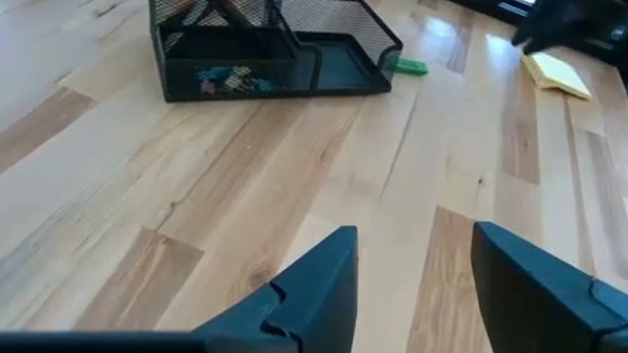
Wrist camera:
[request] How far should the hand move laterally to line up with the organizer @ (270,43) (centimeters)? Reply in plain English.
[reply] Measured sideways from the fingers, the position of the organizer @ (270,43) is 11.1 cm to the left.
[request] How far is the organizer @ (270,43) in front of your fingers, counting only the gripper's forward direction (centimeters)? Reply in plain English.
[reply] Along where the gripper points, the separation between its tips and the organizer @ (270,43) is 34.8 cm.
